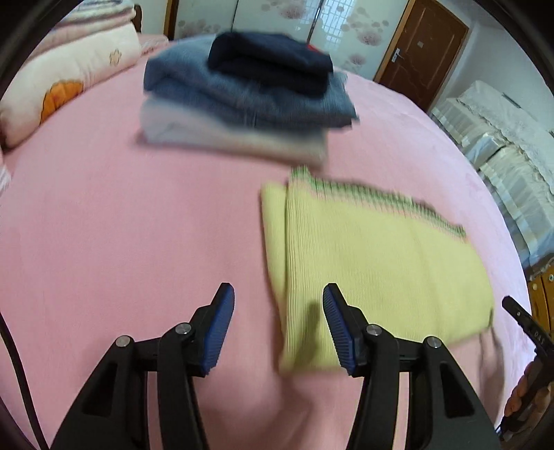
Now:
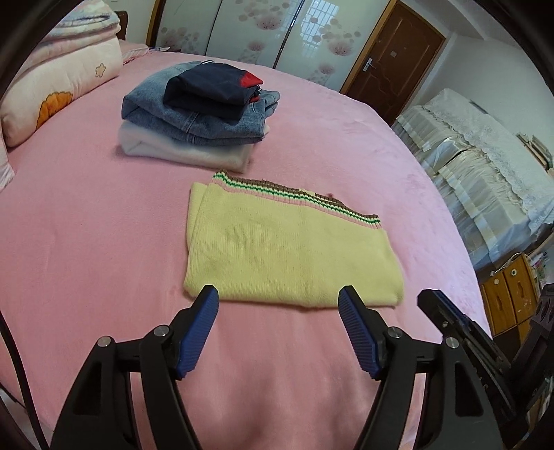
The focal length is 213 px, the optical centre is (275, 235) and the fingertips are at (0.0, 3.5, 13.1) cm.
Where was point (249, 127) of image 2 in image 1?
[339, 107]
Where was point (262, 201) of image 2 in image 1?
[360, 209]
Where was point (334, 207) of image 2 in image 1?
[429, 215]
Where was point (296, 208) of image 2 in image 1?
[396, 217]
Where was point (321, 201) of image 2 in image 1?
[418, 209]
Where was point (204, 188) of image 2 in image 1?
[283, 191]
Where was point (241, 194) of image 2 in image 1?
[334, 199]
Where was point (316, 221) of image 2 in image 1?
[417, 232]
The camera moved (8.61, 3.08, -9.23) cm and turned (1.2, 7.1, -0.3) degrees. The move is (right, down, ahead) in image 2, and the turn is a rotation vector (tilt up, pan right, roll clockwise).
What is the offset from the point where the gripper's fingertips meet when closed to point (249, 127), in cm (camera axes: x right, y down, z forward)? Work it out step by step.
Same point in image 1: (339, 107)
Lens distortion: too large to triangulate
Depth by eye ≈ 30.0 cm
Right of the camera ≈ -4.2 cm
Down from the camera ≈ -16.7 cm
From the fingertips = (right, down, depth) - fingertips = (-4.2, -16.7, 30.0) - (0.0, 3.5, 13.1) = (-4.2, -20.2, 16.9) cm
Would closing now pinch that exact spot? no
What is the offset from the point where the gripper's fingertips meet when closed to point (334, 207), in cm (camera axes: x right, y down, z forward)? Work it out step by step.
Same point in image 1: (429, 215)
Lens distortion: too large to triangulate
Depth by eye ≈ 36.0 cm
Right of the camera ≈ 10.3 cm
Down from the camera ≈ -4.9 cm
From the fingertips = (right, down, depth) - fingertips = (10.3, -4.9, 36.0) - (0.0, 3.5, 13.1) = (10.3, -8.4, 22.9) cm
Would closing now pinch that exact spot? no
